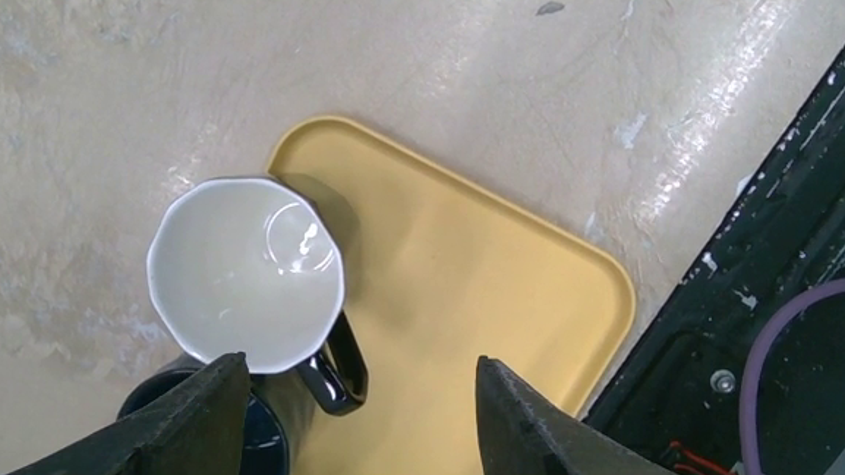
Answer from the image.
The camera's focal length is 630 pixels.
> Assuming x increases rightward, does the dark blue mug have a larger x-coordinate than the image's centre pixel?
no
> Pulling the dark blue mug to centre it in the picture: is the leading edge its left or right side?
right
